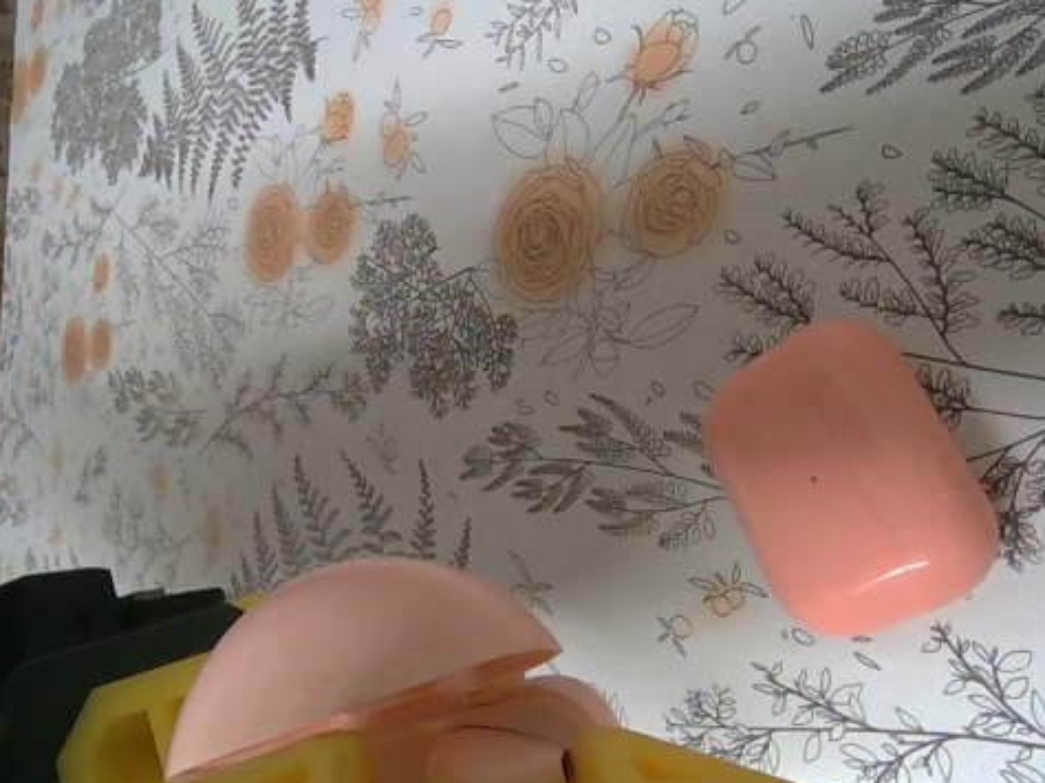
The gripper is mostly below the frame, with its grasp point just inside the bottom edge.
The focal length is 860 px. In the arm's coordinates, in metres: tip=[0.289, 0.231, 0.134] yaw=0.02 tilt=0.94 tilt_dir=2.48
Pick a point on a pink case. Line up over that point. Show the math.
Pink case: at (858, 501)
Where the gripper would land: (471, 768)
Error right in the picture ≈ 0.003 m
Error up in the picture ≈ 0.030 m
Picture right, in the arm's axes = (cos(yaw), sin(yaw)) = (cos(0.02), sin(0.02)) = (1.000, 0.020)
Picture up, in the arm's axes = (-sin(yaw), cos(yaw)) = (-0.020, 1.000)
Move = error right × picture right + error up × picture up = 0.003 × (1.000, 0.020) + 0.030 × (-0.020, 1.000) = (0.002, 0.030) m
New position = tip + move = (0.289, 0.231) + (0.002, 0.030) = (0.291, 0.261) m
Length of the move = √(0.002² + 0.030²) = 0.030 m
Lined up already (within 0.02 m)? 0.030 ≥ 0.02, so no
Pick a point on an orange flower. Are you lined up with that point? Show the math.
Orange flower: at (550, 219)
Where the gripper would land: (471, 768)
Error right in the picture ≈ -0.085 m (measured in the arm's xy plane; from this camera angle, the point appears right of the landing spot)
Error up in the picture ≈ 0.113 m
Picture right, in the arm's axes = (cos(yaw), sin(yaw)) = (cos(0.02), sin(0.02)) = (1.000, 0.020)
Picture up, in the arm's axes = (-sin(yaw), cos(yaw)) = (-0.020, 1.000)
Move = error right × picture right + error up × picture up = -0.085 × (1.000, 0.020) + 0.113 × (-0.020, 1.000) = (-0.087, 0.111) m
New position = tip + move = (0.289, 0.231) + (-0.087, 0.111) = (0.202, 0.342) m
Length of the move = √((-0.087)² + 0.111²) = 0.141 m
Lined up (within 0.02 m)? 0.141 ≥ 0.02, so no
